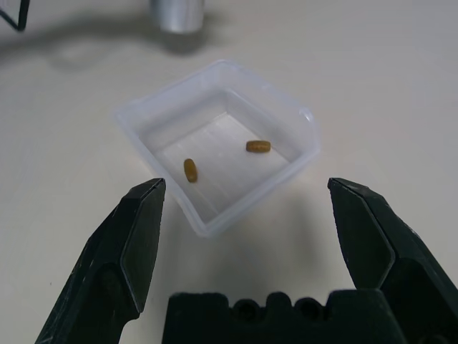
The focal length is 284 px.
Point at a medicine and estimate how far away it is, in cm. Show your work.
Location: (258, 145)
Endpoints: (246, 146), (270, 146)
Apparent size = 270 − 246 = 24 px
Actual size ≈ 1.8 cm
Distance = focal length × actual size / apparent size = 284 × 1.8 / 24 = 21.3 cm
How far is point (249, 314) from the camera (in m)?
0.062
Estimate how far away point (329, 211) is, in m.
0.177
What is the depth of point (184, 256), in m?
0.169
